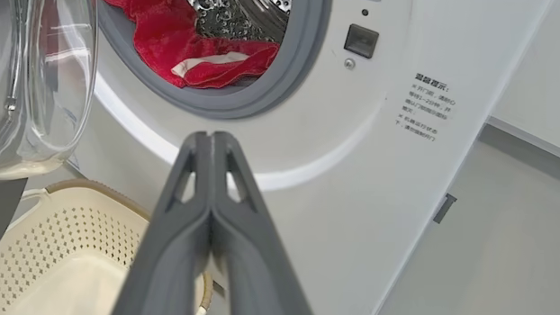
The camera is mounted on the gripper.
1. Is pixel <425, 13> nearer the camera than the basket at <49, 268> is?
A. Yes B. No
A.
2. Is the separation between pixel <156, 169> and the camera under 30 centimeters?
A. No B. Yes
A.
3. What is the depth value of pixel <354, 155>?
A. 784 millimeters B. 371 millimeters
B.
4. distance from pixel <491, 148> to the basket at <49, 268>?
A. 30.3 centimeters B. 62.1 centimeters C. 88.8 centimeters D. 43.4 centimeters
C.
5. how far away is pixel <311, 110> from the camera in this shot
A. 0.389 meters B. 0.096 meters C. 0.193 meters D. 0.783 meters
A.
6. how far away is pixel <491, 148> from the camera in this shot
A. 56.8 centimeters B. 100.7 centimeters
B.
